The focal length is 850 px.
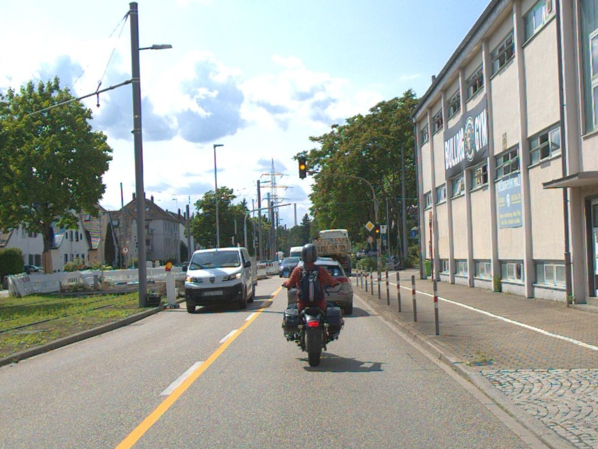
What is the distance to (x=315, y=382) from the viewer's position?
33.9 ft

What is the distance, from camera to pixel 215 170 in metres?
56.0

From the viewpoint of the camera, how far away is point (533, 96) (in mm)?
22678

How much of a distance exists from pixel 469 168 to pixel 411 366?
69.6ft

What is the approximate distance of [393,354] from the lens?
1311cm

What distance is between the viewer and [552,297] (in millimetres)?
21637

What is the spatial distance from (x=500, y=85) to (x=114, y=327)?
13.6 m

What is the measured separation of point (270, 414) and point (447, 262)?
3117 cm

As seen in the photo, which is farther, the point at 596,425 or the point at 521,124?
the point at 521,124

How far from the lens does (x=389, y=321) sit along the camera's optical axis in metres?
20.5

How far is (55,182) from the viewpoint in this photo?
157 ft

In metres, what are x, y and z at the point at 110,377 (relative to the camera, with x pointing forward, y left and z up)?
(11.41, 2.51, -1.95)

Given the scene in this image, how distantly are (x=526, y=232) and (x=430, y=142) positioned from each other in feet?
58.3

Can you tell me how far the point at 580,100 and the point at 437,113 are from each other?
68.1 ft

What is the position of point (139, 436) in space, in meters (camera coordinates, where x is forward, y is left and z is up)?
(7.59, 1.42, -1.79)

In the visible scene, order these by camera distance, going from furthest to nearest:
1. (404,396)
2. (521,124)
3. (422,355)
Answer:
(521,124), (422,355), (404,396)

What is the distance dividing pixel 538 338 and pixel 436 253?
90.0 feet

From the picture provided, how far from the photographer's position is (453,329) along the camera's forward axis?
15.8 metres

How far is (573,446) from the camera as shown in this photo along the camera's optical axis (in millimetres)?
6559

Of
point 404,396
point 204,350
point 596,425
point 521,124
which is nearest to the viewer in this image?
point 596,425

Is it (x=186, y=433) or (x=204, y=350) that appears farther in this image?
(x=204, y=350)

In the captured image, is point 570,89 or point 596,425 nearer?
point 596,425

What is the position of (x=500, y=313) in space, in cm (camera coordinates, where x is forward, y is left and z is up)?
(1883, -448, -189)
